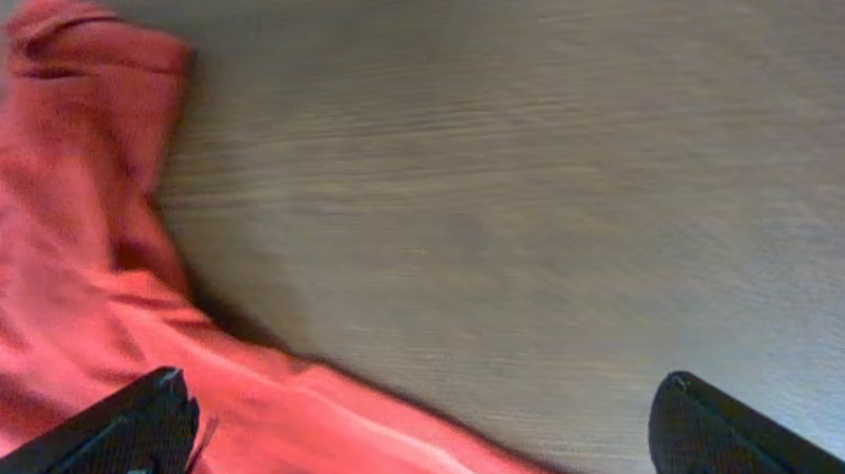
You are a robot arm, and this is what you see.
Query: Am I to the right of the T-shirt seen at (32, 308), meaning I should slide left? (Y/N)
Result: Y
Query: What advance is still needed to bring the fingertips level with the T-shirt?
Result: 164mm
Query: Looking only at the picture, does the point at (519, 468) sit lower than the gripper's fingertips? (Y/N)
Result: Y
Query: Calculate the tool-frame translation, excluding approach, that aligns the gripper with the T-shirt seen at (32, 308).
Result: left 201mm / down 104mm
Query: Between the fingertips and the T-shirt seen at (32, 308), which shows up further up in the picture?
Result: the T-shirt seen at (32, 308)
